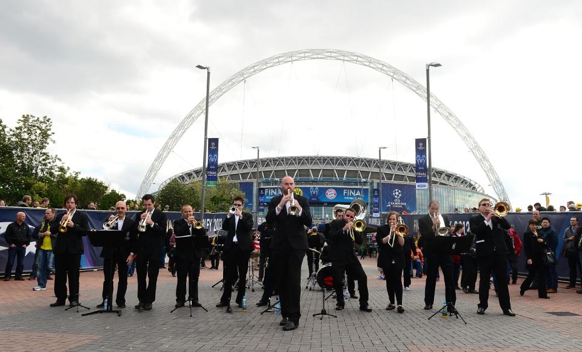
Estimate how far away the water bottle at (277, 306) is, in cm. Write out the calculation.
Edge pixels: (278, 296), (278, 314)
Actual size ≈ 33.1 cm
Size in pixels = 314 − 296 = 18 px
Focal length ≈ 470 px
Distance = focal length × actual size / size in pixels = 470 × 33.1 / 18 = 864.3 cm
